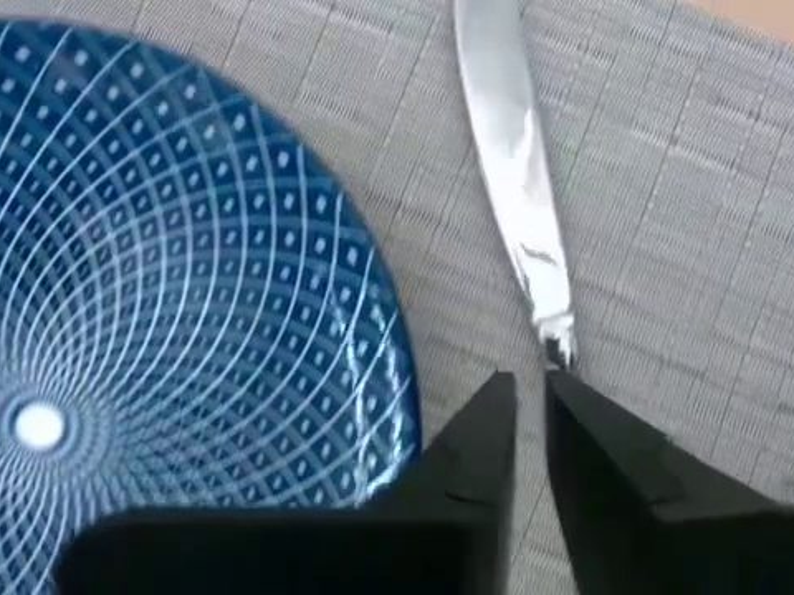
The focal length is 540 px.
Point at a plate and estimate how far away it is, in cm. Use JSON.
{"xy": [179, 356], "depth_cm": 15.1}
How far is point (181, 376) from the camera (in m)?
0.150
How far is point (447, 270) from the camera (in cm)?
15.9
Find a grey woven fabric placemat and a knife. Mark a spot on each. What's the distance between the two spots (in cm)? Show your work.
Grey woven fabric placemat: pixel (778, 192), depth ≈ 16.0 cm
Knife: pixel (492, 57), depth ≈ 16.3 cm
Difference across the image ≈ 9.6 cm
Depth difference = 16.3 - 16.0 = 0.3 cm
Distance = √(difference across the image² + depth difference²) = √(9.6² + 0.3²) = 9.6 cm
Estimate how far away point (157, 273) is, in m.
0.152
